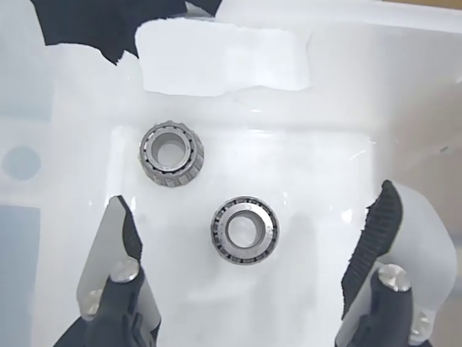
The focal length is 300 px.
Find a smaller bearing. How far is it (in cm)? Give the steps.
Pixel: (183, 166)
Edges: (157, 125), (186, 183)
Span in pixels = √((186 - 157)² + (183 - 125)²) = 65 px
Real span ≈ 3.7 cm
Depth = focal length · real span / span in pixels = 300 · 3.7 / 65 = 17.1 cm
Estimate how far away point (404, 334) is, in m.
0.070
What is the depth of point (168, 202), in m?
0.181
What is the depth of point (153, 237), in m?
0.179
